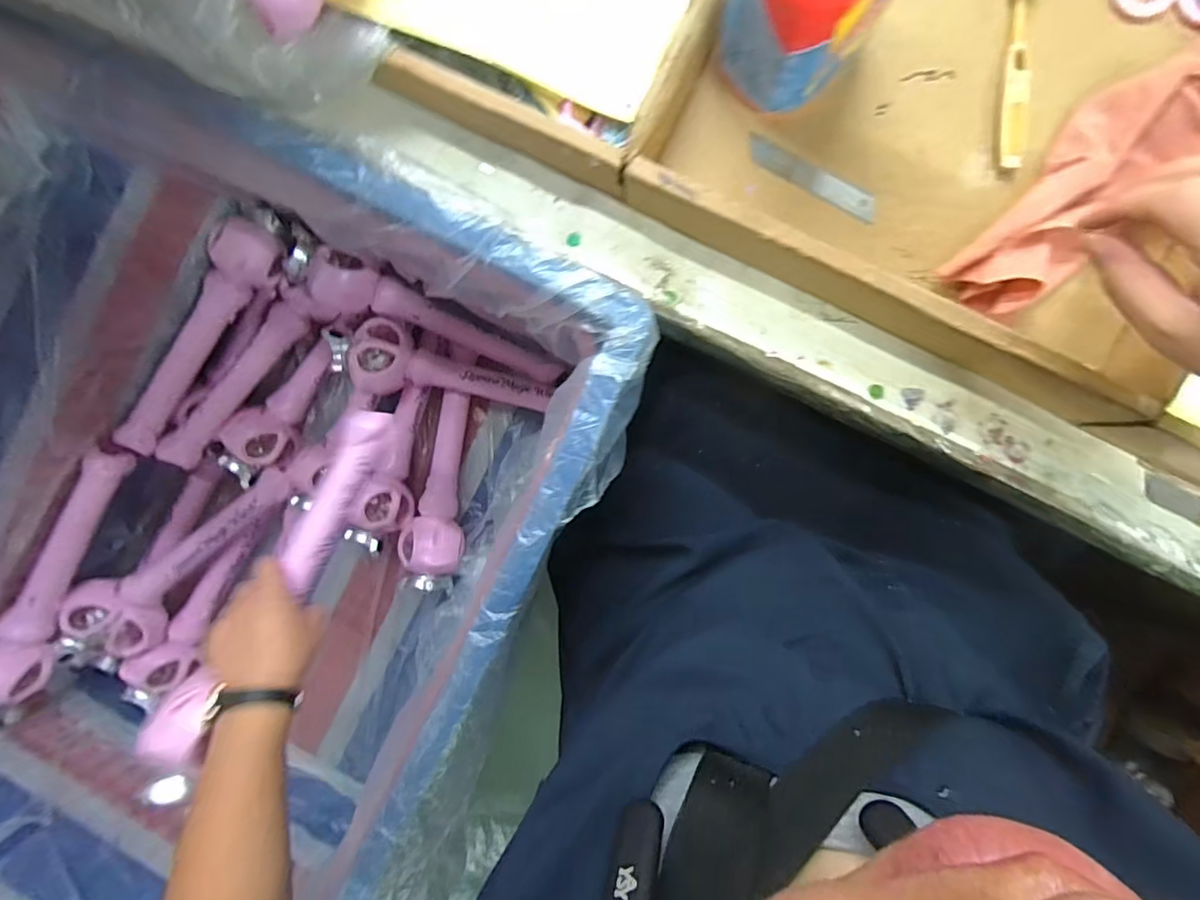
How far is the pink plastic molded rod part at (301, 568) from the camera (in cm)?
47.7
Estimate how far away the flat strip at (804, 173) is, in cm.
36.6
